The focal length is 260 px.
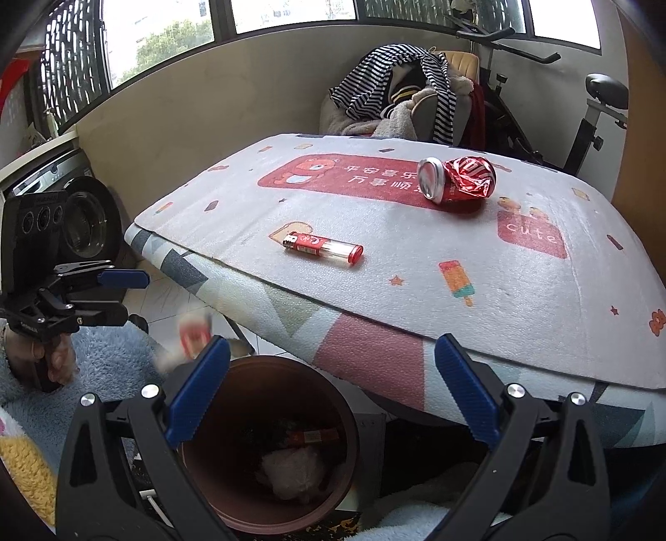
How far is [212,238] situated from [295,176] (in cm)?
20.0

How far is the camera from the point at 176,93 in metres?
0.82

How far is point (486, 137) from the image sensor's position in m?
0.86

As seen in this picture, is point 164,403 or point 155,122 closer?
point 164,403

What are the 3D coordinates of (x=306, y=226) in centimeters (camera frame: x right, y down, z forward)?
(-3.2, -4.8, 29.9)

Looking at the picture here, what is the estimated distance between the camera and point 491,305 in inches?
6.91

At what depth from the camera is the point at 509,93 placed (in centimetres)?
86.9

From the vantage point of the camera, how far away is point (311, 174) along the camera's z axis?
17.15 inches

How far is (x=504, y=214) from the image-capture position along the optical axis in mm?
269

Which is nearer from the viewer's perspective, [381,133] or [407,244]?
[407,244]

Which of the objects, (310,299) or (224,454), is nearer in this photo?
(310,299)

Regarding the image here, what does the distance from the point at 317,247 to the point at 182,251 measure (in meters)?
0.20

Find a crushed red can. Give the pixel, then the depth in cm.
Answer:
[456, 180], 26.5 cm

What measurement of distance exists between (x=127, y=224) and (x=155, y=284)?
43.7cm

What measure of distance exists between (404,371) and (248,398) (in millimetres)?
338

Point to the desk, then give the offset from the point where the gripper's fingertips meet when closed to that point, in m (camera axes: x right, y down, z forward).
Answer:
(520, 300), offset (0.156, -0.009, 0.042)

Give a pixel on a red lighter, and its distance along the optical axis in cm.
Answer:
(323,249), 24.9 cm

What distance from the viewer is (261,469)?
349mm

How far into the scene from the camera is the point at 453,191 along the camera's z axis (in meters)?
0.27

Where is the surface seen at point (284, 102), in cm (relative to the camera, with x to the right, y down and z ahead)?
(-23.2, -78.3, 102.1)
